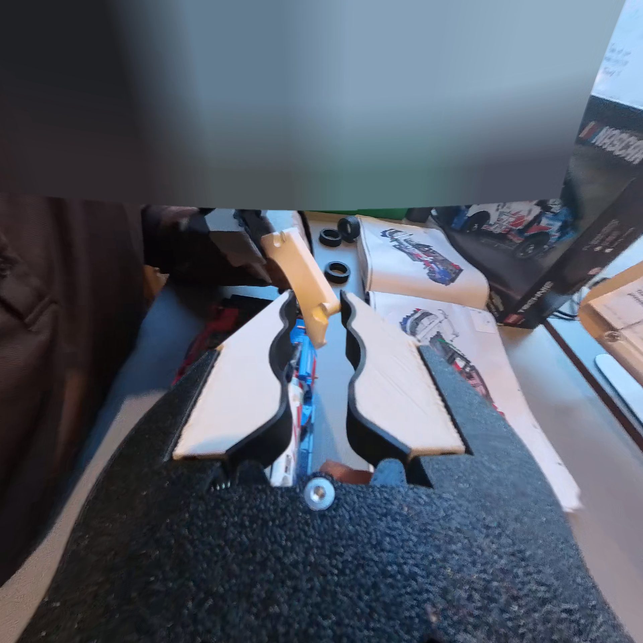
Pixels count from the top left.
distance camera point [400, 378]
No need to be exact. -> Approximately 8 centimetres.
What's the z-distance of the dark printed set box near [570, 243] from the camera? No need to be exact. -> That's 31 centimetres.
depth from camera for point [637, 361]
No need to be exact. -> Somewhere near 29 centimetres.
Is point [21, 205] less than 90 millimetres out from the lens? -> No
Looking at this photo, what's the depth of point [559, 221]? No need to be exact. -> 34 centimetres from the camera.
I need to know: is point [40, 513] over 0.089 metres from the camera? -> Yes
